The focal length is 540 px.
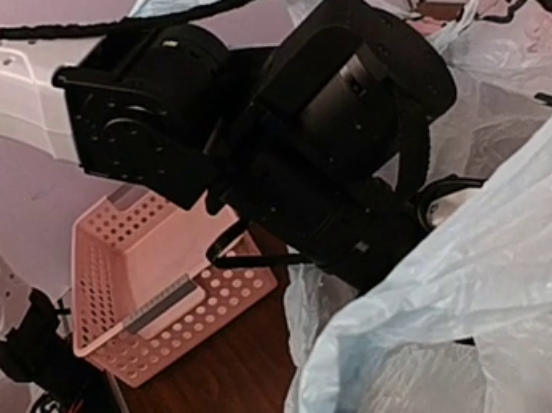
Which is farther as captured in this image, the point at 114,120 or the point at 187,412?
the point at 187,412

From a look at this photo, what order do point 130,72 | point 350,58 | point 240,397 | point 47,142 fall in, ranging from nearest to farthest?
point 350,58 → point 130,72 → point 47,142 → point 240,397

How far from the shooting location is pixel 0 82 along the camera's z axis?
0.787 ft

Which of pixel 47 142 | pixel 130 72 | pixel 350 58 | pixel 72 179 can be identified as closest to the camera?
pixel 350 58

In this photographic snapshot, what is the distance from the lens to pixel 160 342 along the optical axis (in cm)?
51.0

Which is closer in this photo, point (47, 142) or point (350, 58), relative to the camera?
point (350, 58)

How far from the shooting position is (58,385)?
540 millimetres

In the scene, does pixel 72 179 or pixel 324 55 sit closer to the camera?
pixel 324 55

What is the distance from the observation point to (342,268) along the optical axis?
0.895 feet

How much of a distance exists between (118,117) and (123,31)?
55 millimetres

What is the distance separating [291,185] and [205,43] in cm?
8.1

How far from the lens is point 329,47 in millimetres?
205

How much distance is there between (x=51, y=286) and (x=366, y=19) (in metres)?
0.69

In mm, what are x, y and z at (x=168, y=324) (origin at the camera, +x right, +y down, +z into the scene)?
(-102, 112, 500)

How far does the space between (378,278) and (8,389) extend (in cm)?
62.5

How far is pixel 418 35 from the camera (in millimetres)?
226

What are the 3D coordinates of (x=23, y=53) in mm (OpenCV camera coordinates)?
(-126, -73, 240)

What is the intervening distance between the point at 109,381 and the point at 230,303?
184mm

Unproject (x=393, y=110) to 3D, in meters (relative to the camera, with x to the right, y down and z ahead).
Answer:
(0.047, -0.038, 0.211)

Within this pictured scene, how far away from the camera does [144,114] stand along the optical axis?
226mm

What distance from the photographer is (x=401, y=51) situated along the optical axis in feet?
0.68

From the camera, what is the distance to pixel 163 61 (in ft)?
0.78

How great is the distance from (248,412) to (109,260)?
0.35 m
